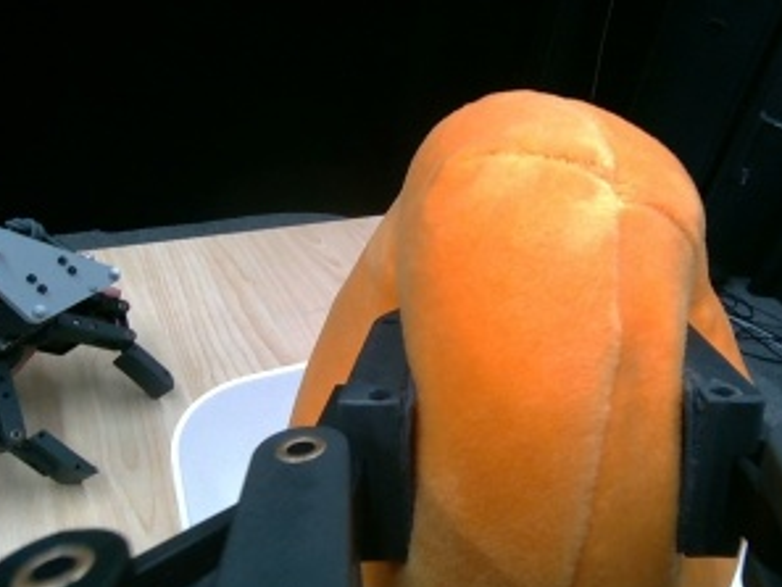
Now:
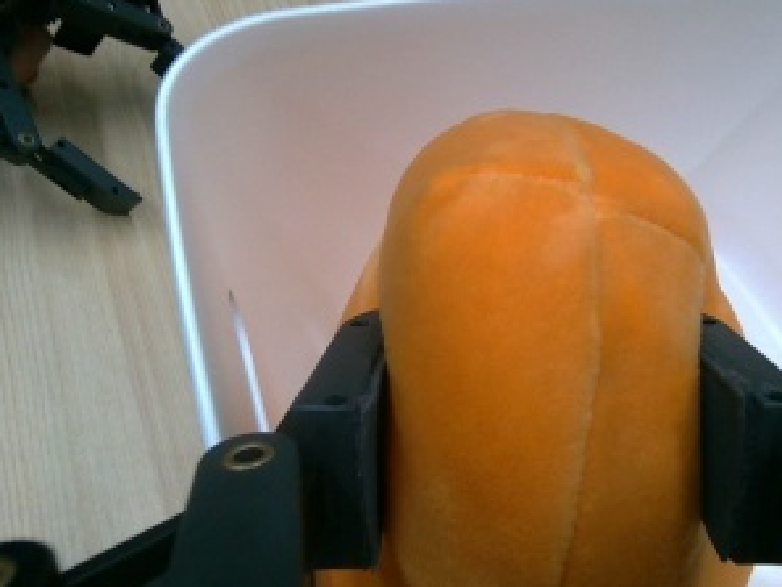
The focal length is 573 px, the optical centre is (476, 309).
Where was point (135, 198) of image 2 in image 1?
[92, 471]
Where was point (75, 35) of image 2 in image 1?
[58, 345]
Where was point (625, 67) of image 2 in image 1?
hidden
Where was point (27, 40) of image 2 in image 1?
[24, 355]
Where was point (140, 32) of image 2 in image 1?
[111, 341]
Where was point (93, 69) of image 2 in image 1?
[59, 362]
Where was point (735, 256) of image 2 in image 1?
hidden
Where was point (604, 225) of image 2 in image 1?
moved
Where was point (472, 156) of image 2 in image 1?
moved
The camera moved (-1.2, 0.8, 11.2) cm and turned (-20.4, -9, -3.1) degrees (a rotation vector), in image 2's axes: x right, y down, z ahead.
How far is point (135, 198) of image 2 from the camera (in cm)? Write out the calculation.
In image 1: (92, 471)
Lens distortion: small
With the camera's turn undone = (92, 471) rotated by (20.4, 9, 3.1) degrees = (218, 242)
Shift in x = 218 - 135 = 83 px
Pixels from centre = 218 - 476 = -258 px
Depth = (focal length * move right - pixels from centre * move ahead) / shift = (573 * (-1.2) - (-258) * 11.2) / 83 = (-687.6 - (-2889.6)) / 83 = 2202 / 83 = 26.5 cm
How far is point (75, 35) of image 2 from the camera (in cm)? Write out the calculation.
In image 1: (58, 345)
Lens distortion: small
With the camera's turn undone = (58, 345) rotated by (20.4, 9, 3.1) degrees = (172, 122)
Shift in x = 172 - 75 = 97 px
Pixels from centre = 172 - 476 = -304 px
Depth = (focal length * move right - pixels from centre * move ahead) / shift = (573 * (-1.2) - (-304) * 11.2) / 97 = (-687.6 - (-3404.8)) / 97 = 2717.2 / 97 = 28.0 cm
